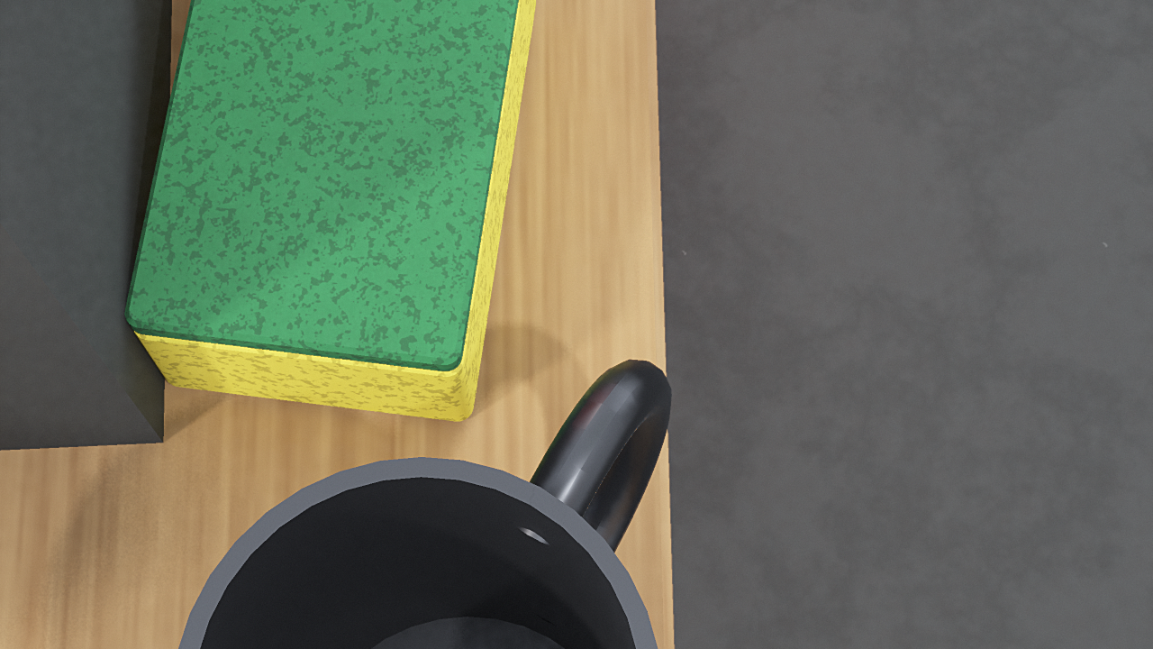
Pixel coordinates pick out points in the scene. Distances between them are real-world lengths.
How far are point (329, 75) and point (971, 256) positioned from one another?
91.4cm

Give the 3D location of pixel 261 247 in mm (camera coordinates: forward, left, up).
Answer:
(394, 58, 14)

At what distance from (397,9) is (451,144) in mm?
30

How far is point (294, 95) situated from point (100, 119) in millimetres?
40

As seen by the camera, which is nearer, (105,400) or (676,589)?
(105,400)

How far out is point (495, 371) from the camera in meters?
0.43

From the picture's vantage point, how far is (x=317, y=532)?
31.8 cm

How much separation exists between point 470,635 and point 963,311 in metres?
0.89

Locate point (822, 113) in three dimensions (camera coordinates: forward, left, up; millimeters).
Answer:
(1305, -152, 130)

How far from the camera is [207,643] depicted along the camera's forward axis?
303mm

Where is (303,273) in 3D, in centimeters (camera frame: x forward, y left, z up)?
(39.2, 5.1, 0.9)

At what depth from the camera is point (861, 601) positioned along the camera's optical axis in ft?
3.96

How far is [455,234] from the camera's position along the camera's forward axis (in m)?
0.39

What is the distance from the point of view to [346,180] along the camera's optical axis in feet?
1.30

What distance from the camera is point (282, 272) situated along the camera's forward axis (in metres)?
0.39

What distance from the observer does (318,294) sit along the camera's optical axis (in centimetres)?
39.1

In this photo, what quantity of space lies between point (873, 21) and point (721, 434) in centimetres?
28.5

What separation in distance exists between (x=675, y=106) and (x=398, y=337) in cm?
93.5

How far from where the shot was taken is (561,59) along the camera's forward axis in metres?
0.45

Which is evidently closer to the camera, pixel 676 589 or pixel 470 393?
pixel 470 393
